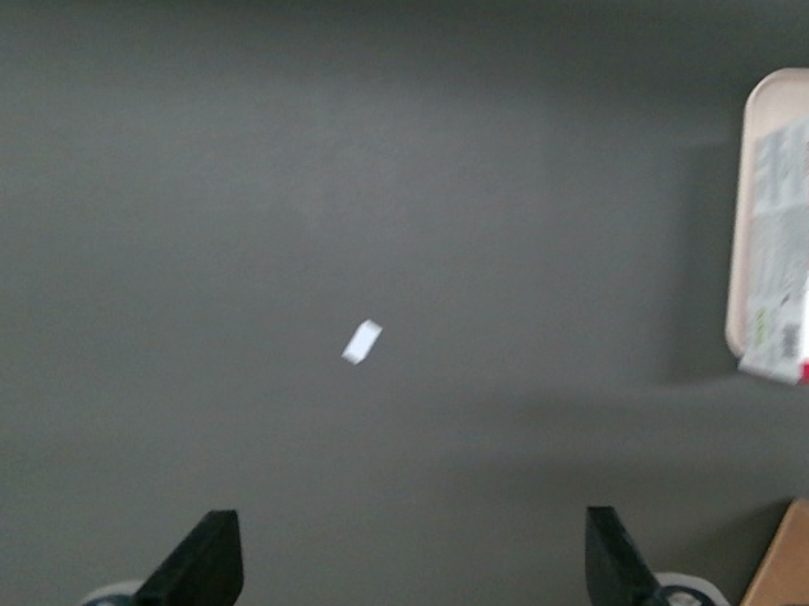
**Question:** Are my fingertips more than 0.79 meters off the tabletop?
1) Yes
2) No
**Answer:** 2

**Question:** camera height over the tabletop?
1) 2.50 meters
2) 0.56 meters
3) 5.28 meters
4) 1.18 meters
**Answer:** 2

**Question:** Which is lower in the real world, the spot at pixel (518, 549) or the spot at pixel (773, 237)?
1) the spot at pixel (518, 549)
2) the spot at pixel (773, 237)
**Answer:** 1

